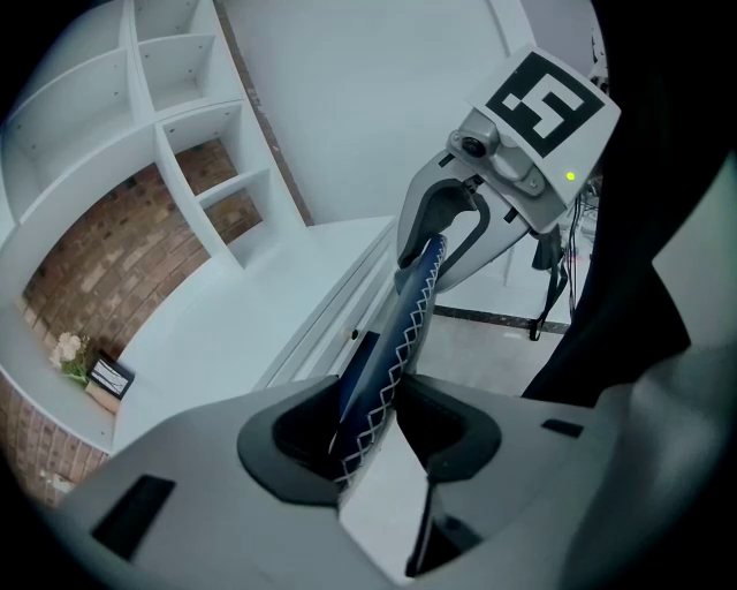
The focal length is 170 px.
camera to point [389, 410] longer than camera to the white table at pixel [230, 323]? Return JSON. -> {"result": false}
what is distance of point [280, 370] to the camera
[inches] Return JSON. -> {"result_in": 8.3}
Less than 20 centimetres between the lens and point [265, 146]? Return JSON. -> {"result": false}
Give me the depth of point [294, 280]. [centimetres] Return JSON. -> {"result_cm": 33.4}
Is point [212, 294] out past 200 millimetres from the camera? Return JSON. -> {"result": true}
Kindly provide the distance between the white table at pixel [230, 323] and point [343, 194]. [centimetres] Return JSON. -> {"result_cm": 77.9}
